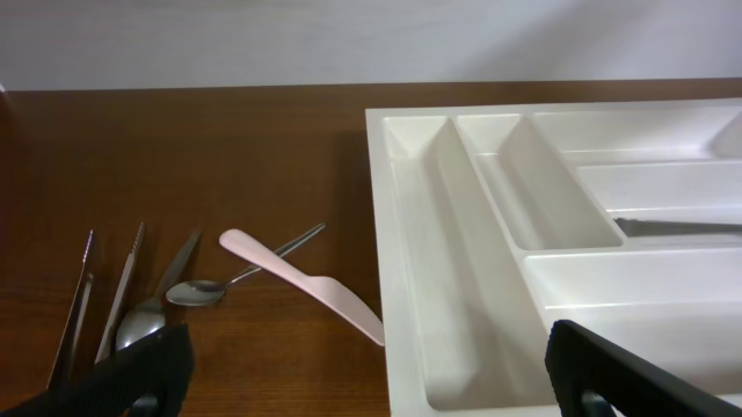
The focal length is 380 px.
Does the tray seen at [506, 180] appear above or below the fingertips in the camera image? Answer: Above.
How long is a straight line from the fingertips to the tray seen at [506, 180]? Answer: 34.4cm.
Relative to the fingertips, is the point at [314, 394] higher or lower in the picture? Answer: Lower.
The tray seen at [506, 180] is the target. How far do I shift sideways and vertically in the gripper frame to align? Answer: Right: 14.2cm and down: 7.6cm.
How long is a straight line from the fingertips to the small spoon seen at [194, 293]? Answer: 22.8cm.
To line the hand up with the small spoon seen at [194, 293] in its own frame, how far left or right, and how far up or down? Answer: Left: 13.2cm and down: 10.7cm.
